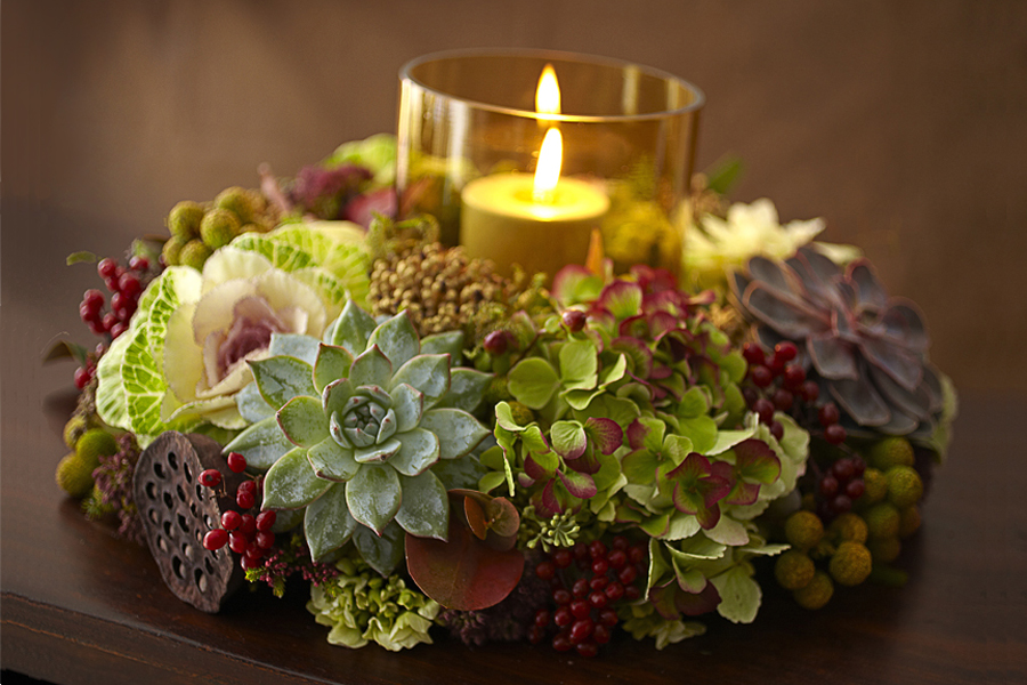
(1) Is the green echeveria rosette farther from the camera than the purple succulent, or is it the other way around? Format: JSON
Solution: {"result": "purple succulent"}
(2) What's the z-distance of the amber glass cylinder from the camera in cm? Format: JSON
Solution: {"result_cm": 54.3}
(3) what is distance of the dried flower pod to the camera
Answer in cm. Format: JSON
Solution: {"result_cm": 46.8}
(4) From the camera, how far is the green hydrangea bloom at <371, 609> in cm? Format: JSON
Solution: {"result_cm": 47.2}
